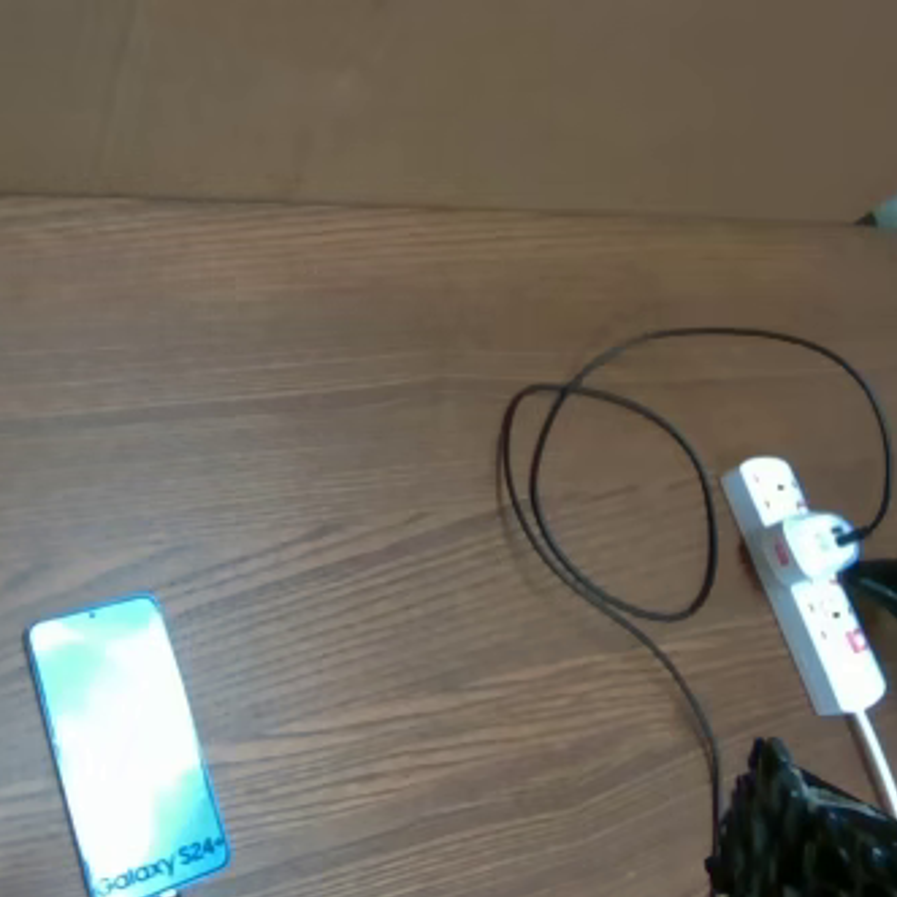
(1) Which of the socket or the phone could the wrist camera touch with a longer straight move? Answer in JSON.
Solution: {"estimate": "the socket"}
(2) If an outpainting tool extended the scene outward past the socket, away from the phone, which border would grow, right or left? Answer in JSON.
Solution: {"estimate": "right"}
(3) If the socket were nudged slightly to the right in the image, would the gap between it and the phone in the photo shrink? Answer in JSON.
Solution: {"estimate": "no"}
